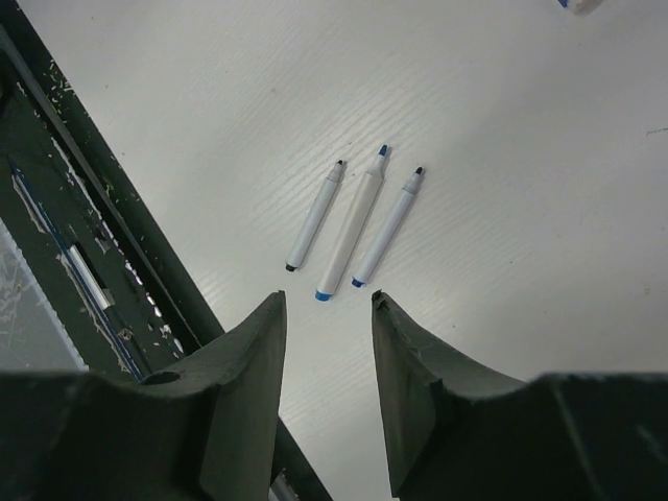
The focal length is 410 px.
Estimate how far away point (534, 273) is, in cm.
23.5
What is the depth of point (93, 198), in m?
0.369
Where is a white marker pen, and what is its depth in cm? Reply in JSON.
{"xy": [372, 180], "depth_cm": 25.9}
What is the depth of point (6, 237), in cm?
41.6
